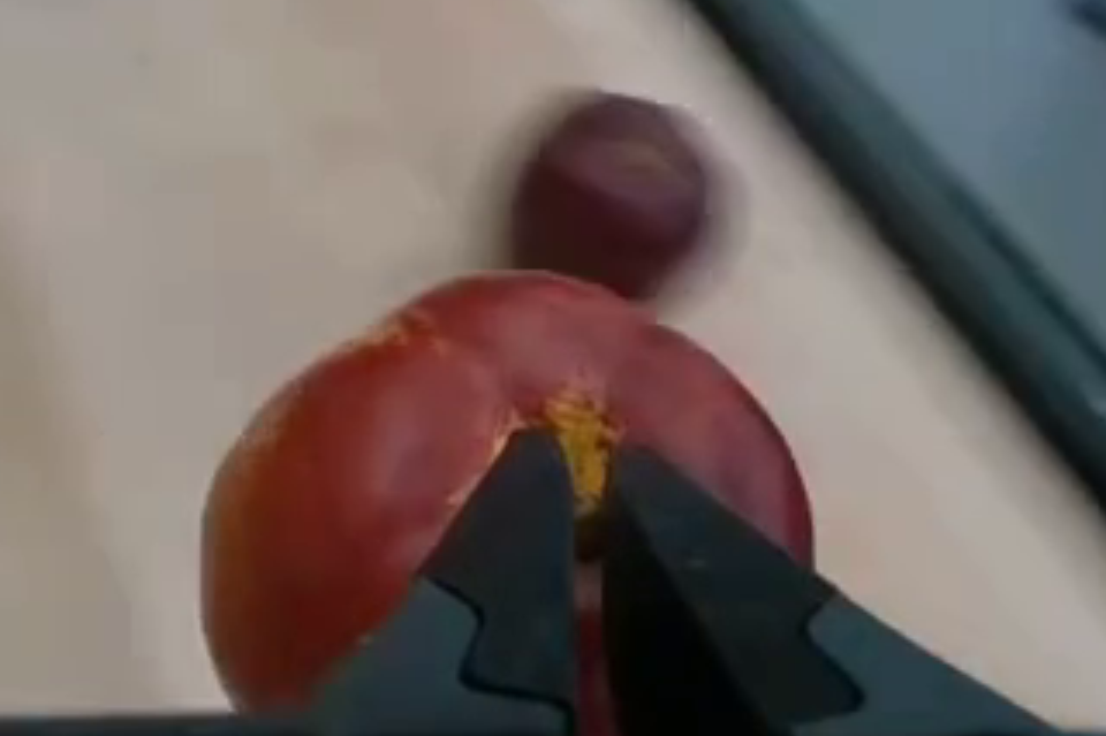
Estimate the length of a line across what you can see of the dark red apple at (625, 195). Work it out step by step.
Actual span ≈ 5.7 cm
Opposite edges: (521, 166), (711, 219)
Apparent span = √((711 − 521)² + (219 − 166)²) = 197 px
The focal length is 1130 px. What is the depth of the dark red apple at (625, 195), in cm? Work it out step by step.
Distance from the camera = focal length × actual span / apparent span = 1130 × 5.7 / 197 = 32.7 cm
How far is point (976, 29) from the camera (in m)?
2.159
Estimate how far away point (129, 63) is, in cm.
40.9
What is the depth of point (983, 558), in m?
0.364
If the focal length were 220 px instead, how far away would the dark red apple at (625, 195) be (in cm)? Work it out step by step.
Distance from the camera = focal length × actual span / apparent span = 220 × 5.7 / 197 = 6.4 cm
